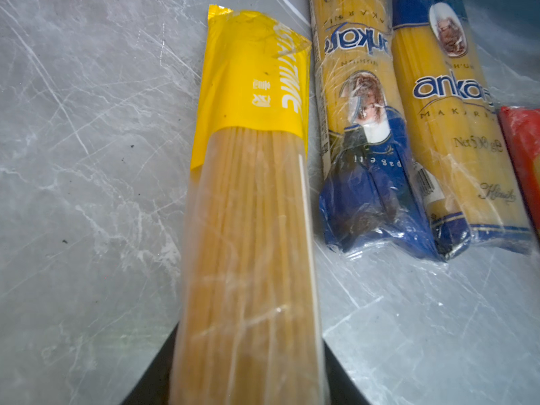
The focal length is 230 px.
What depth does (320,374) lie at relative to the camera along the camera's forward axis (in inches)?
2.73

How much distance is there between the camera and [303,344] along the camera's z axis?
0.063 m

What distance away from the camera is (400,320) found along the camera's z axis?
17.6 centimetres

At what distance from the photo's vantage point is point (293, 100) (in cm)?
12.2

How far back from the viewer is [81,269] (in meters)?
0.133

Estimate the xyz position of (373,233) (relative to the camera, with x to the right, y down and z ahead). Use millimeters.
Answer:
(61, 17, 145)

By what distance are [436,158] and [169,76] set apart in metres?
0.213

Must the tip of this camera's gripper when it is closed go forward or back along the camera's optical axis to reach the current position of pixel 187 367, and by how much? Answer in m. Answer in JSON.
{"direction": "back", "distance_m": 0.040}

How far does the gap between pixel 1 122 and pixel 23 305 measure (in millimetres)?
120

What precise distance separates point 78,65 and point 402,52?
265mm

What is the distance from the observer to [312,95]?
7.91 inches

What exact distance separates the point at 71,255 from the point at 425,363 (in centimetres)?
24.9

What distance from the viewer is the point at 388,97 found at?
0.177 m

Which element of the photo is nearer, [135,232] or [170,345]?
[170,345]

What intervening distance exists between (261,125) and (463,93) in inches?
7.18

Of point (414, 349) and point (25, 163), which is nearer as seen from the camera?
point (25, 163)

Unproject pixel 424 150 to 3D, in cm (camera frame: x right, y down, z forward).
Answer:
(11.6, -3.8, 18.7)

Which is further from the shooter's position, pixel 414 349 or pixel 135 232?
pixel 414 349

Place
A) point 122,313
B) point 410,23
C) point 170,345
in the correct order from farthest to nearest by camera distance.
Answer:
point 410,23
point 122,313
point 170,345

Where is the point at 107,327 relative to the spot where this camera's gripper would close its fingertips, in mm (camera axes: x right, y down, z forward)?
(-89, 23, 37)

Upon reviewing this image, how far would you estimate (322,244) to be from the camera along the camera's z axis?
0.174m

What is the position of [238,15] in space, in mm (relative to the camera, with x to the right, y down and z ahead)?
(-24, -126, 160)

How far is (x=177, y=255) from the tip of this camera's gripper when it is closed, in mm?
77

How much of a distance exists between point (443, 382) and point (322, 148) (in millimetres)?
174

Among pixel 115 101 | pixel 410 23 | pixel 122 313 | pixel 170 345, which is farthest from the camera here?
pixel 410 23

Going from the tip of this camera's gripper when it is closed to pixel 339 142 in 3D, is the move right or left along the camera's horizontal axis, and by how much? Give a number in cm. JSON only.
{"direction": "right", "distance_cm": 5.9}

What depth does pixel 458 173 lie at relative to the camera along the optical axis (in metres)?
0.175
